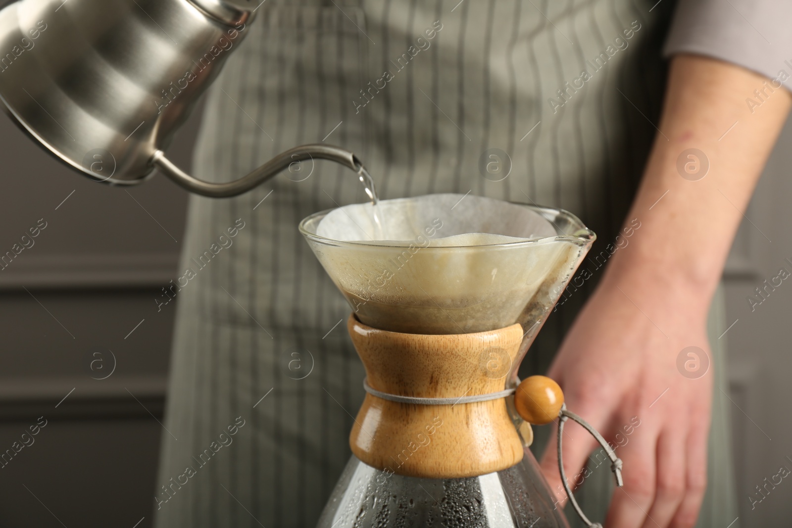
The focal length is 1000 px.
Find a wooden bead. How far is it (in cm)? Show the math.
Location: (538, 400)
Opposite edges: (522, 381), (555, 418)
Apparent size = sqrt((555 - 522)^2 + (418 - 381)^2) = 50 px
Real size: about 2.2 cm
Depth = focal length * real size / apparent size = 1000 * 2.2 / 50 = 44.0 cm
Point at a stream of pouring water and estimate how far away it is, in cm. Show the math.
Location: (374, 203)
Opposite edges: (361, 165), (383, 239)
Apparent size = sqrt((383 - 361)^2 + (239 - 165)^2) = 77 px
Real size: about 3.7 cm
Depth = focal length * real size / apparent size = 1000 * 3.7 / 77 = 48.1 cm
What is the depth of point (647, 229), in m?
0.624
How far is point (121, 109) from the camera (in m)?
0.501
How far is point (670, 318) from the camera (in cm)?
60.6
